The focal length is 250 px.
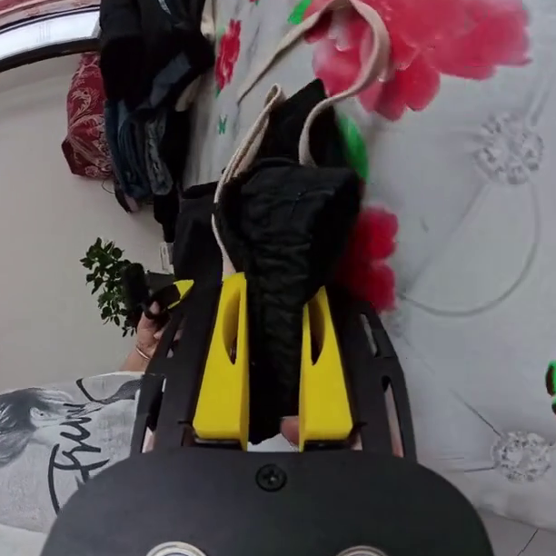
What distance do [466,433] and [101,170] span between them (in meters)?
1.709

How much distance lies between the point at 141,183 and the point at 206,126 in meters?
0.382

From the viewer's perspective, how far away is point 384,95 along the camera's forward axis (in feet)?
0.422

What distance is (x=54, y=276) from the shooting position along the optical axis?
3.667ft

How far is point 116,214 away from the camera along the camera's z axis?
1.343 metres

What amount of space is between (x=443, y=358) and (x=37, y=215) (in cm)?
183.7

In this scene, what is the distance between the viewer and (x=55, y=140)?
1.124m

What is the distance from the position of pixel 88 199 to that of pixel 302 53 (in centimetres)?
161.6

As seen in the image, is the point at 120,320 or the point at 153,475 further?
the point at 120,320

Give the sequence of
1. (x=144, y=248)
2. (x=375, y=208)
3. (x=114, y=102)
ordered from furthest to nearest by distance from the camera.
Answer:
(x=144, y=248)
(x=114, y=102)
(x=375, y=208)

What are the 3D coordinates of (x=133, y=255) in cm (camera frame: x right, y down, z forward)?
(-86.8, -13.6, 137.4)

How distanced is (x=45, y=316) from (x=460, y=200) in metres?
1.723

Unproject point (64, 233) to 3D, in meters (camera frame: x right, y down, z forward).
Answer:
(-1.257, -0.266, 1.164)

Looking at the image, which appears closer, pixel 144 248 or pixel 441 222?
pixel 441 222

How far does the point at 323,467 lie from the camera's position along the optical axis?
0.150 feet

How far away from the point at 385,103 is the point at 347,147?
0.045m

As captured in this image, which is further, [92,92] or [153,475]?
[92,92]

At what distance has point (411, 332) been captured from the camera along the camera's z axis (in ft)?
0.472

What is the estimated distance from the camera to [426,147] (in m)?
0.115

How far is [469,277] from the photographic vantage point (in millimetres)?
108

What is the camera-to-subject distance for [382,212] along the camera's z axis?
153mm

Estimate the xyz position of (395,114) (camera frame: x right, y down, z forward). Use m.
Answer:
(0.072, -0.097, 0.127)

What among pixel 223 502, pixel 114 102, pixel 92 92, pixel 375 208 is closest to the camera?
pixel 223 502
